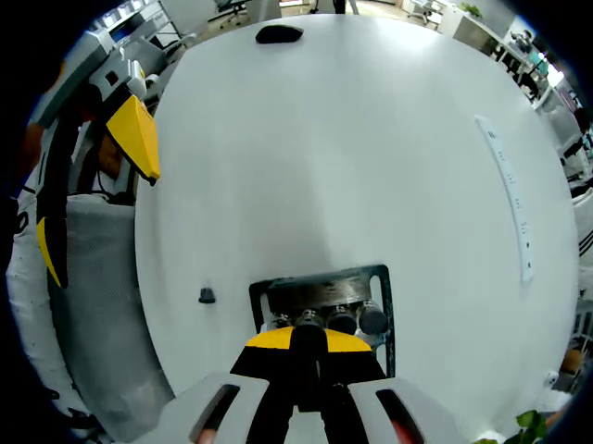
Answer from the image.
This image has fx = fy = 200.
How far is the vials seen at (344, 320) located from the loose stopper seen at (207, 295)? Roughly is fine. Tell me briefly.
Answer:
5 in or so.
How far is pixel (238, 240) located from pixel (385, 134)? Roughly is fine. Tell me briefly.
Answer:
8 in or so.
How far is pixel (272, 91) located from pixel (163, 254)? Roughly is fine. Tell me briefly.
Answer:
10 in or so.
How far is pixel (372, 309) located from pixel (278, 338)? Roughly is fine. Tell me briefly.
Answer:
3 in or so.
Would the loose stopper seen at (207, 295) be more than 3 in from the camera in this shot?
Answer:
yes
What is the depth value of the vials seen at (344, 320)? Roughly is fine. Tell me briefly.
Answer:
Estimated at 5 in.
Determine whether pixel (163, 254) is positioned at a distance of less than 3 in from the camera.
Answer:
no
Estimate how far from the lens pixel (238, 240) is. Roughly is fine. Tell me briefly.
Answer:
Maybe 8 in.
